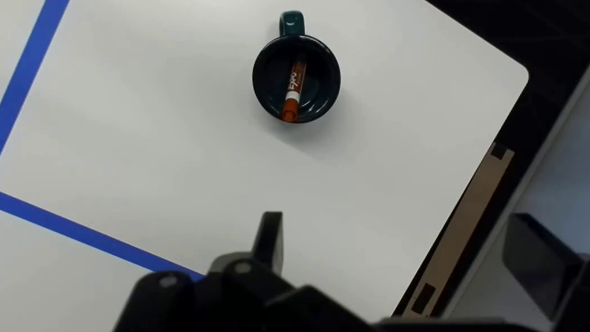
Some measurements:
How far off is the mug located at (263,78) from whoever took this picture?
The mug located at (263,78) is at a depth of 51.0 centimetres.
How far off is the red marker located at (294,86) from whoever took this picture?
The red marker located at (294,86) is at a depth of 50.5 centimetres.
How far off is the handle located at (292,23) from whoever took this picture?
The handle located at (292,23) is at a depth of 49.2 centimetres.
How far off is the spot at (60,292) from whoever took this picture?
The spot at (60,292) is at a depth of 59.7 centimetres.
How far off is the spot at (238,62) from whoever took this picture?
The spot at (238,62) is at a depth of 56.9 centimetres.
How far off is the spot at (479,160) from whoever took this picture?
The spot at (479,160) is at a depth of 63.8 centimetres.
